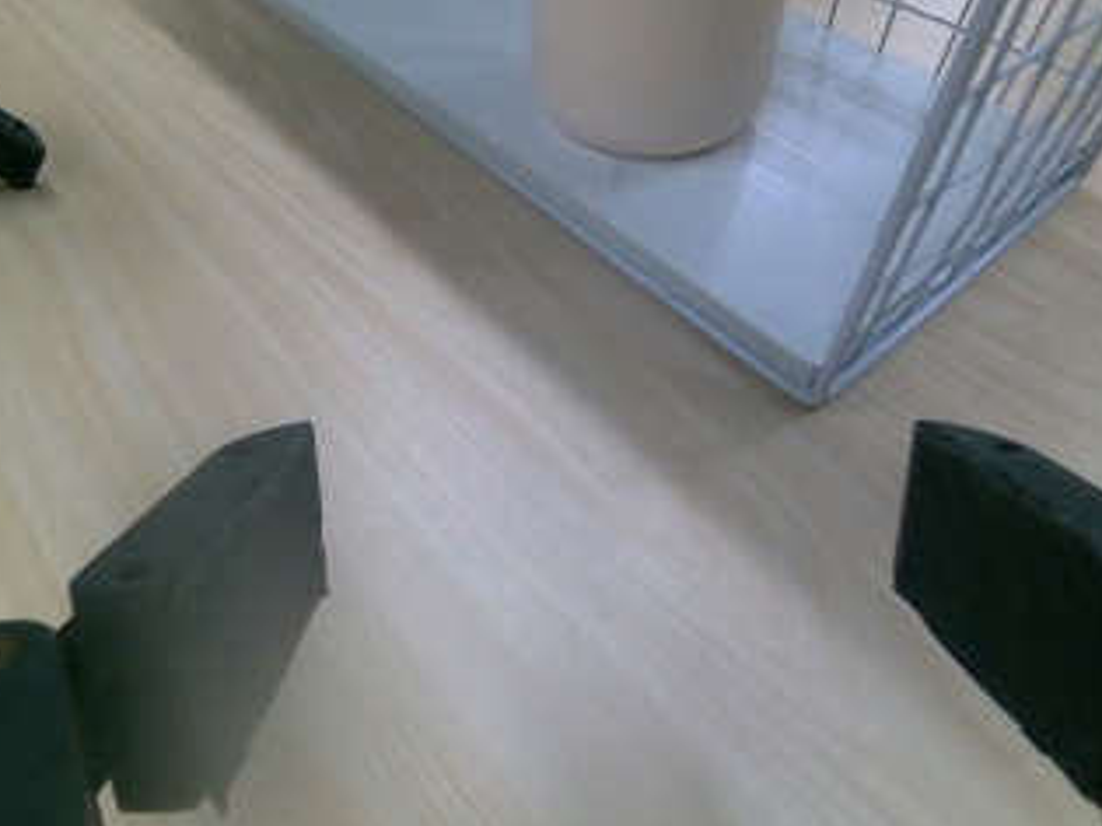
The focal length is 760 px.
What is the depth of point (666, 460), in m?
0.21
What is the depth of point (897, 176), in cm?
25.3
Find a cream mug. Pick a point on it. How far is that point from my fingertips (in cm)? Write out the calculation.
Where the fingertips would meet: at (604, 460), depth ≈ 11.2 cm
Cream mug: at (652, 61), depth ≈ 22.7 cm
Ahead = object depth − fingertip depth = 22.7 − 11.2 = 11.5 cm
Right of the fingertips ≈ 2.3 cm
Down from the fingertips ≈ -11.3 cm
Straight-line distance = √(ahead² + right² + down²) = √(11.5² + 2.3² + (-11.3)²) = 16.3 cm
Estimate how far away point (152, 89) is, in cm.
32.0
